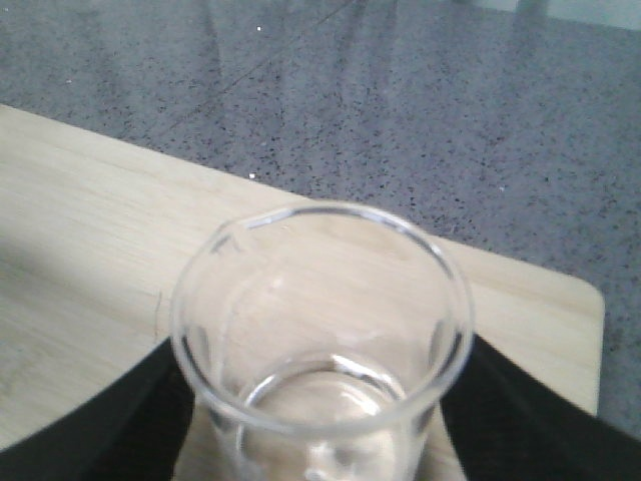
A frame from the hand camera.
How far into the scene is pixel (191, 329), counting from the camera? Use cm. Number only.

10.3

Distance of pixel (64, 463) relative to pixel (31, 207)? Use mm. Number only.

154

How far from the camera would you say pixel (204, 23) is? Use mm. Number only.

392

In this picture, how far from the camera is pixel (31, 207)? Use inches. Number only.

7.5

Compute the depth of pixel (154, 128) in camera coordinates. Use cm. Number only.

27.0

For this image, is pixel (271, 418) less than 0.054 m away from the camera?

No.

